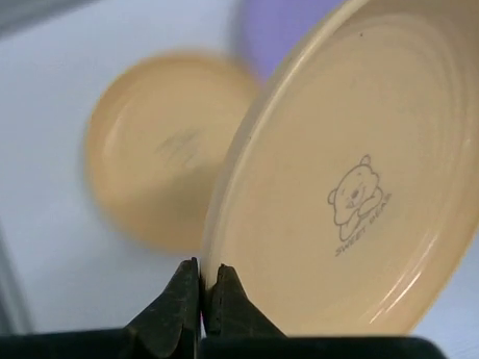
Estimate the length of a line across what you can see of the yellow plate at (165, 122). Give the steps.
Real span ~ 18.8 cm
Edge pixels: (126, 231), (193, 53)
Span in the image = sqrt((193 - 126)**2 + (231 - 53)**2) = 190 px
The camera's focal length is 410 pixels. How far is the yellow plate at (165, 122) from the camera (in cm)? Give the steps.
Depth = focal length * real span / span in the image = 410 * 18.8 / 190 = 40.6 cm
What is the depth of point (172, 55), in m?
0.40
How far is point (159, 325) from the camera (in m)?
0.09
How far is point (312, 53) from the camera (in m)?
0.12
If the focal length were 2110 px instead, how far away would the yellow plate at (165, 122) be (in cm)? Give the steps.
Depth = focal length * real span / span in the image = 2110 * 18.8 / 190 = 208.8 cm
